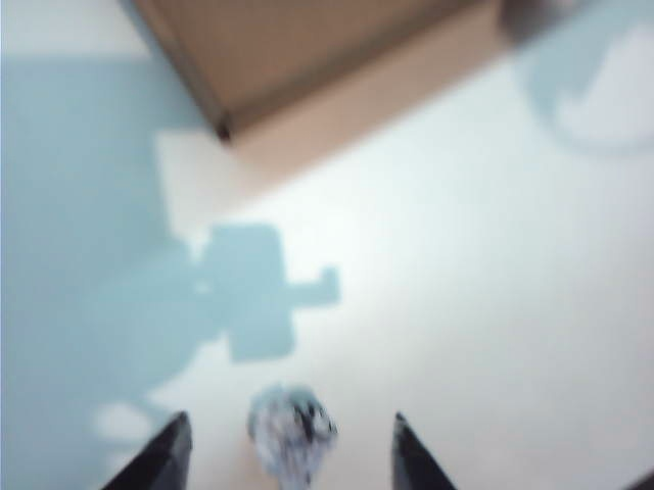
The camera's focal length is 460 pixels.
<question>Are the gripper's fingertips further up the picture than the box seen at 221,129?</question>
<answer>no</answer>
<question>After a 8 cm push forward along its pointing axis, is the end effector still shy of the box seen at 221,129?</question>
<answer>yes</answer>
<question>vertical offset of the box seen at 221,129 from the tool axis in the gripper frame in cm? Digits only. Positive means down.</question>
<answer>-2.4</answer>
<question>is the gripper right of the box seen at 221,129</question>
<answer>yes</answer>
